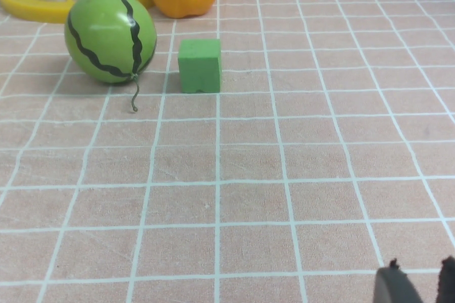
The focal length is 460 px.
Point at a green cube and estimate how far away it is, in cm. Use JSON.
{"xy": [200, 51], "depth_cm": 40.0}
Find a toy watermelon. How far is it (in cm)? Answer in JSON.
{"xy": [110, 31], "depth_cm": 37.5}
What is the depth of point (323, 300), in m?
0.254
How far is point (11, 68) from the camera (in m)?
0.445
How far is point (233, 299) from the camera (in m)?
0.255
